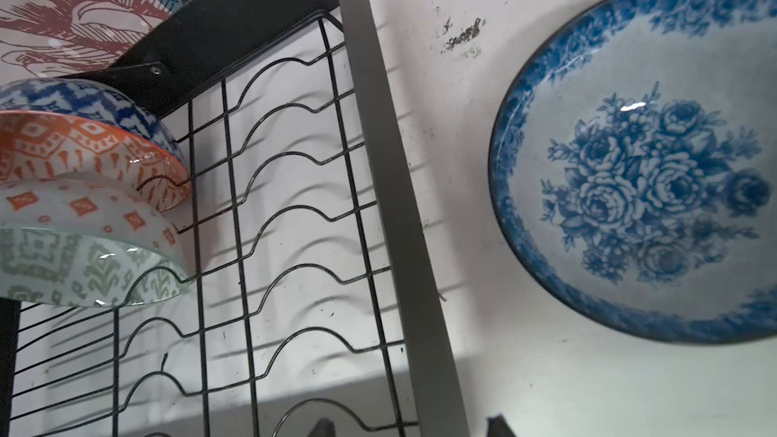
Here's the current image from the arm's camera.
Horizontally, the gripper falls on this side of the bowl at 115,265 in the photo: right
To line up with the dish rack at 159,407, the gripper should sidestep left.
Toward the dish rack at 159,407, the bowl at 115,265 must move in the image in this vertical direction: down.
